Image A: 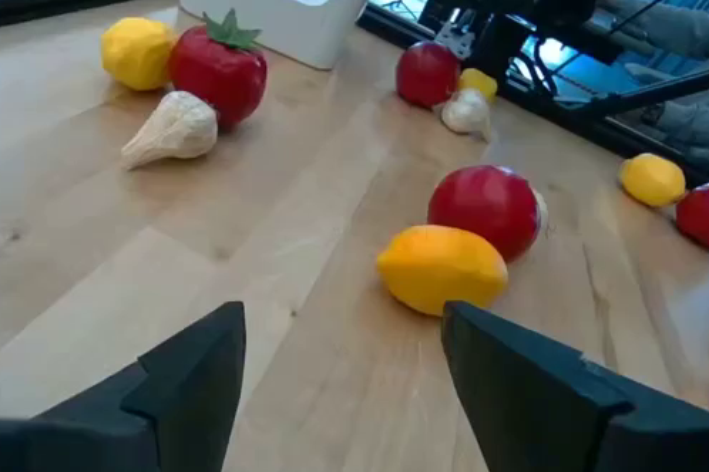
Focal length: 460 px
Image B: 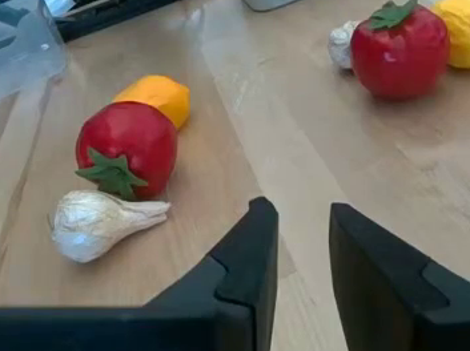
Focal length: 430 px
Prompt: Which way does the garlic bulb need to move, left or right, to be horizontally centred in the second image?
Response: right

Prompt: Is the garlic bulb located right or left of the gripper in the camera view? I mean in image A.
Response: left

